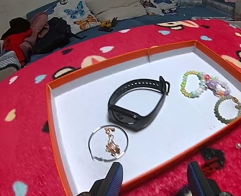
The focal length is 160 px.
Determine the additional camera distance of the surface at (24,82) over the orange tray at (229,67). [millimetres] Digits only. 100
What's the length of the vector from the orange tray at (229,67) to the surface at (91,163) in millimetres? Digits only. 276
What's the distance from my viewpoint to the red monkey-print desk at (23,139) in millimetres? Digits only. 220
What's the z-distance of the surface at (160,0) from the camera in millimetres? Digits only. 1613
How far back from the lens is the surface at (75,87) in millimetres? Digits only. 269
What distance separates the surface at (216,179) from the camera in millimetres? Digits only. 135
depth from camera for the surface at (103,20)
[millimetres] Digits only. 1519
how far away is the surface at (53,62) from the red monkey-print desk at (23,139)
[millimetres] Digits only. 211
